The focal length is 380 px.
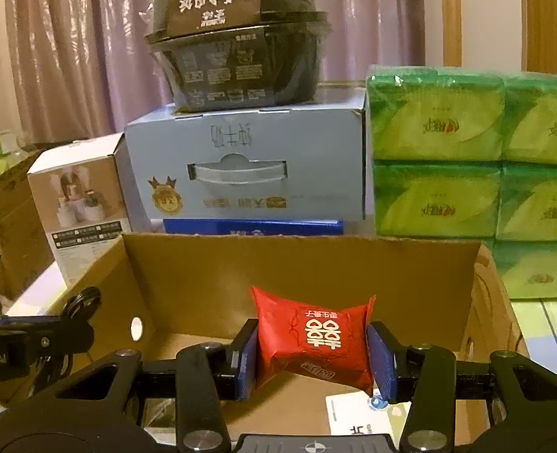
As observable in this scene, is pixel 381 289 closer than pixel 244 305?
Yes

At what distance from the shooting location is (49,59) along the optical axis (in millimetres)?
1423

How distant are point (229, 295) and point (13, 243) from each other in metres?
1.026

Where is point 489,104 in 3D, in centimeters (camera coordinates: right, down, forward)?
(19.2, -11.6, 30.3)

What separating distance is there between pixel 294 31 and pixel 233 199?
19.5 cm

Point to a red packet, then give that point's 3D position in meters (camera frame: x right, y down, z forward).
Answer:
[313,337], at (0.012, 0.038, 0.127)

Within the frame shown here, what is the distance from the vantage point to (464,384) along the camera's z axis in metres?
0.081

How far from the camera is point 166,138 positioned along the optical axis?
0.414 metres

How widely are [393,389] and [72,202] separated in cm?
48.0

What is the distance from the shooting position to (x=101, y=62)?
1.365m

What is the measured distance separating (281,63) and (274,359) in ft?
1.046

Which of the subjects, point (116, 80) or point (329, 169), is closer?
point (329, 169)

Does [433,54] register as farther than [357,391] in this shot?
Yes

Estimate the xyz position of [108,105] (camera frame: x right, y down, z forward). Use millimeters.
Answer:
(-723, -505, 1444)

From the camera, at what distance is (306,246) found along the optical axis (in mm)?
314

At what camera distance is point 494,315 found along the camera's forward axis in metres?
0.224

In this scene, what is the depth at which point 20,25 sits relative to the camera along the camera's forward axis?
4.431 feet

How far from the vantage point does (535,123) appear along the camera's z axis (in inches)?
11.62
